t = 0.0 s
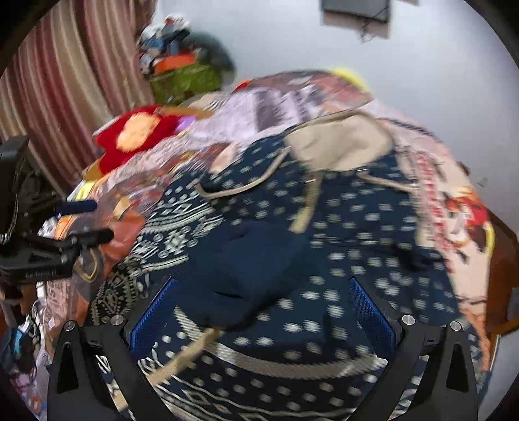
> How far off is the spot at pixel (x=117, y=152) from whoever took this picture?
Somewhere near 442mm.
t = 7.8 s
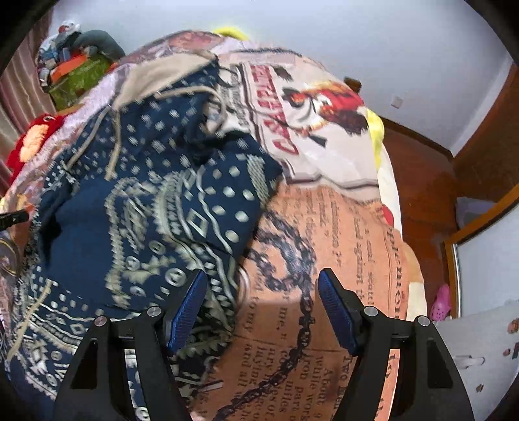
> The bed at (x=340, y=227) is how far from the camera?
162mm or so.
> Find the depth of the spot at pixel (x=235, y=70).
It's 295mm away.
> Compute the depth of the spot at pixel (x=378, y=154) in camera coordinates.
It's about 287mm away.
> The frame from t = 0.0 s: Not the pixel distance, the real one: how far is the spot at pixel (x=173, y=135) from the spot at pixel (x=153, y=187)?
Somewhere around 293mm.
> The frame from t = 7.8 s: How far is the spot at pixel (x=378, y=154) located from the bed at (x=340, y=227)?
Looks like 215mm.
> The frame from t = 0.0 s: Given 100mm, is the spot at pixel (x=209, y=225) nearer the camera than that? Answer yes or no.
no
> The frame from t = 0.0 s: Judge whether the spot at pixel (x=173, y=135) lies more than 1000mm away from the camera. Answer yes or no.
no
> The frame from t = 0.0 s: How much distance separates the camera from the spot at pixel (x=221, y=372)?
Looks like 150mm.
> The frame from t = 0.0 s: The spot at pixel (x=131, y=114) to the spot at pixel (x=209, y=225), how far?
Around 538mm.
